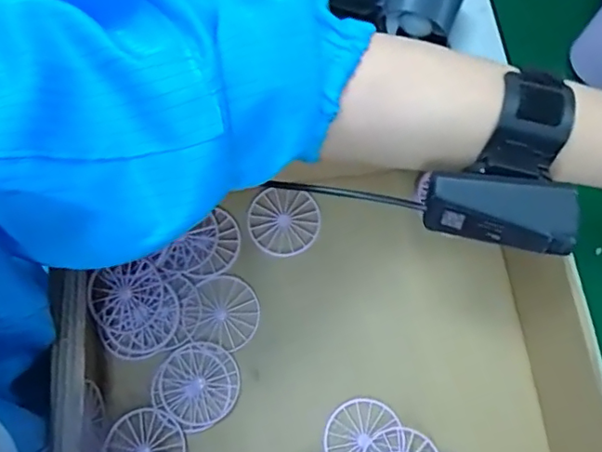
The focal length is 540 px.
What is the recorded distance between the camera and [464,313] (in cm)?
36.4

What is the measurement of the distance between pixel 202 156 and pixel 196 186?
0.012m

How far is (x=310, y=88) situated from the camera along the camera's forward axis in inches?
9.48

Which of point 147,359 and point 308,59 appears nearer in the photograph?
point 308,59

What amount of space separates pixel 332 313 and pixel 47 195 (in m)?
0.214

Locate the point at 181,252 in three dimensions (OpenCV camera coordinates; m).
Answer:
(-0.081, 0.018, 0.363)

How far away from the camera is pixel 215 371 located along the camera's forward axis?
0.348 metres

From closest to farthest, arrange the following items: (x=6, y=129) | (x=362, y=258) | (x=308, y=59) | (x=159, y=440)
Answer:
(x=6, y=129), (x=308, y=59), (x=159, y=440), (x=362, y=258)

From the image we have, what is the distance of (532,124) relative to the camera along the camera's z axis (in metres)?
0.259

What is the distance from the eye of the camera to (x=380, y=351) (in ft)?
1.171

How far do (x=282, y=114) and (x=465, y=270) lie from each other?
194mm

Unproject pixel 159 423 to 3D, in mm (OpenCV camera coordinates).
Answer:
(-89, 124, 339)

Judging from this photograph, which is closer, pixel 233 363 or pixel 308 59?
pixel 308 59

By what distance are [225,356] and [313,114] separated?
18.0 cm

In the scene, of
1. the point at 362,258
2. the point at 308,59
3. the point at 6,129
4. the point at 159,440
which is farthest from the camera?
the point at 362,258

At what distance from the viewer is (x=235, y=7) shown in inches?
9.45

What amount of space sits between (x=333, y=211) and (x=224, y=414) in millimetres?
153

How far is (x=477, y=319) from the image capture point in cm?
36.4

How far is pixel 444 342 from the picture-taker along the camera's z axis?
0.361m

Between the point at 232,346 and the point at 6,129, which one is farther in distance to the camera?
the point at 232,346

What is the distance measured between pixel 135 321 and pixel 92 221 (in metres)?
0.160

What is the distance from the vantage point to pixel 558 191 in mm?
255

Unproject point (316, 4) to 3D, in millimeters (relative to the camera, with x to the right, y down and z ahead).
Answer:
(7, -107, 259)
